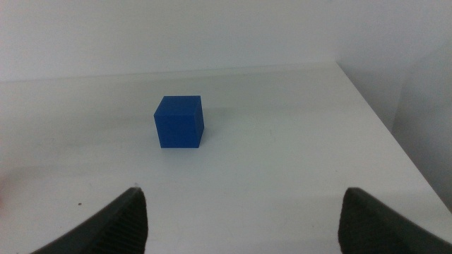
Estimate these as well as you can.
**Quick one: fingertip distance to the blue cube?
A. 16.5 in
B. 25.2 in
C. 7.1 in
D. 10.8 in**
D

